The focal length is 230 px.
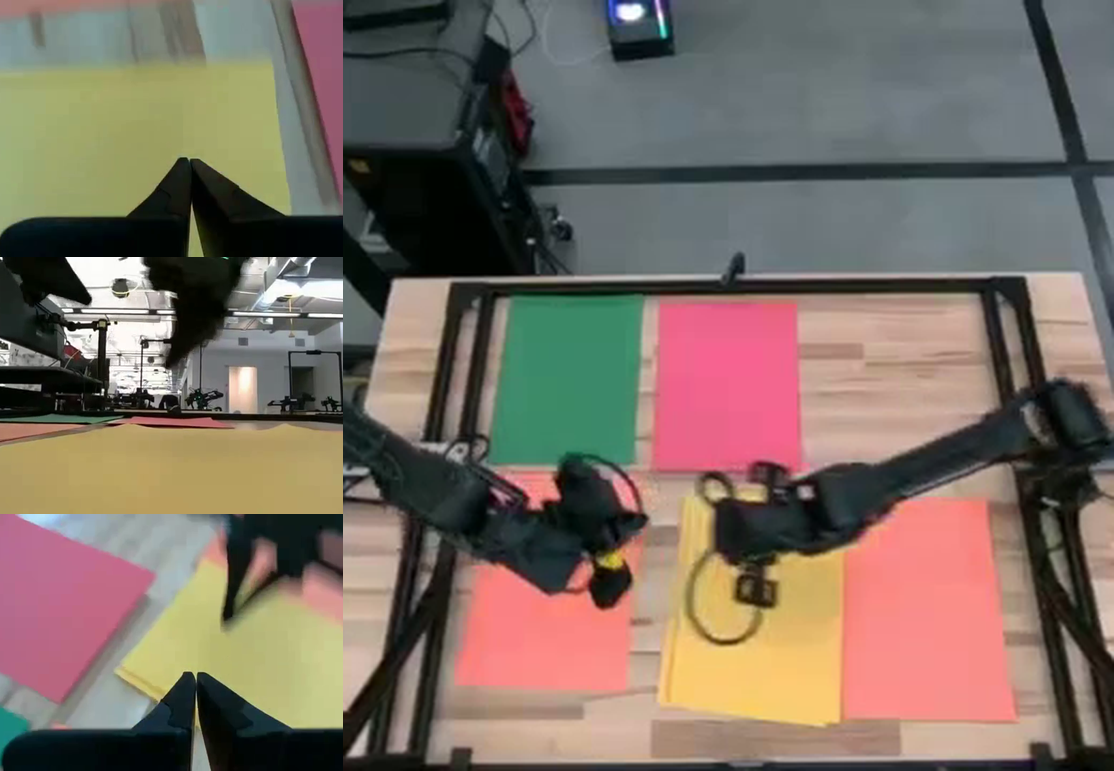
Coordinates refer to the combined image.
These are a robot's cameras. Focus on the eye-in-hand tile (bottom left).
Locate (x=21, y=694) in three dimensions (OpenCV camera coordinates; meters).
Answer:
(-0.163, 0.057, 0.252)

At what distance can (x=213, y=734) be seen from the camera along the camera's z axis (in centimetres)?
7.7

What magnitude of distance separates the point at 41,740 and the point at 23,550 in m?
0.427

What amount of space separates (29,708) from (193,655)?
0.633 feet

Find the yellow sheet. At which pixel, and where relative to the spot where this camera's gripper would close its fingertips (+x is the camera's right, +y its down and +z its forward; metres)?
(282, 657), offset (0.139, 0.000, 0.201)

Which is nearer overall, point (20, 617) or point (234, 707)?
point (234, 707)

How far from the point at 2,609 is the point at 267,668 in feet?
1.167

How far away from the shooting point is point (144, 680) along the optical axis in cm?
27.4

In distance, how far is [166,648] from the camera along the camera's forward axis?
30.0cm

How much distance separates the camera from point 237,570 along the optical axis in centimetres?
19.5

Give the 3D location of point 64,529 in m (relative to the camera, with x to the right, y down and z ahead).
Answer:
(-0.185, -0.196, 0.404)

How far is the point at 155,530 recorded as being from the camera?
1.398 feet

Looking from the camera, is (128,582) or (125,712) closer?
(125,712)

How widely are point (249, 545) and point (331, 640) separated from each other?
0.244 meters

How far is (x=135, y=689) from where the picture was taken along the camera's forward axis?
0.878 feet

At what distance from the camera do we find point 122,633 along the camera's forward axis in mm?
306

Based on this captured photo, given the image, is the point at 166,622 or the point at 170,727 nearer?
the point at 170,727

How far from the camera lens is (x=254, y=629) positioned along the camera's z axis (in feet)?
1.077
